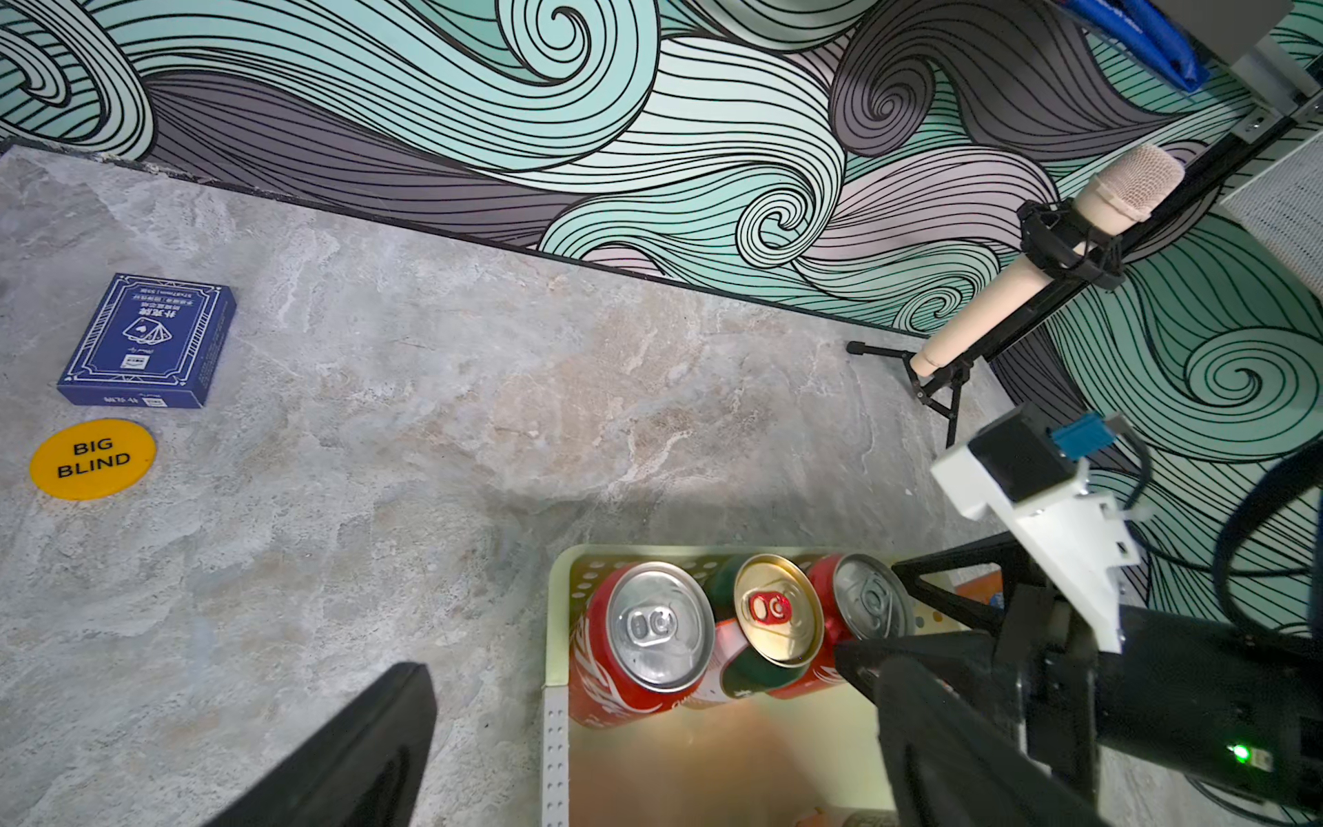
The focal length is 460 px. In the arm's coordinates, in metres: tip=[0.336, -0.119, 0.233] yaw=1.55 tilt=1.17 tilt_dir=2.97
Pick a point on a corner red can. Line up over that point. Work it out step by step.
Corner red can: at (861, 593)
Spot straight below the gripper: (542, 753)
Gap right in the image ~ 0.165 m
Gap up in the image ~ 0.073 m
Image right, in the arm's axes = (cos(yaw), sin(yaw)) = (cos(1.55), sin(1.55)) = (0.021, 1.000)
Image up, in the arm's axes = (-sin(yaw), cos(yaw)) = (-1.000, 0.021)
Move = gap right * image right + gap up * image up = 0.165 * (0.021, 1.000) + 0.073 * (-1.000, 0.021) = (-0.070, 0.167) m
Goal = tip + move = (0.336, -0.119) + (-0.070, 0.167) = (0.266, 0.048) m
Distance to move = sqrt((-0.070)**2 + 0.167**2) = 0.181 m
Lined up before moving (within 0.02 m)? 0.181 >= 0.02, so no
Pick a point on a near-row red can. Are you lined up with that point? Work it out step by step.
Near-row red can: at (645, 630)
Spot straight below the gripper: (542, 753)
Gap right in the image ~ 0.035 m
Gap up in the image ~ 0.043 m
Image right, in the arm's axes = (cos(yaw), sin(yaw)) = (cos(1.55), sin(1.55)) = (0.021, 1.000)
Image up, in the arm's axes = (-sin(yaw), cos(yaw)) = (-1.000, 0.021)
Move = gap right * image right + gap up * image up = 0.035 * (0.021, 1.000) + 0.043 * (-1.000, 0.021) = (-0.042, 0.036) m
Goal = tip + move = (0.336, -0.119) + (-0.042, 0.036) = (0.294, -0.083) m
Distance to move = sqrt((-0.042)**2 + 0.036**2) = 0.055 m
Lined up (within 0.02 m)? 0.055 >= 0.02, so no
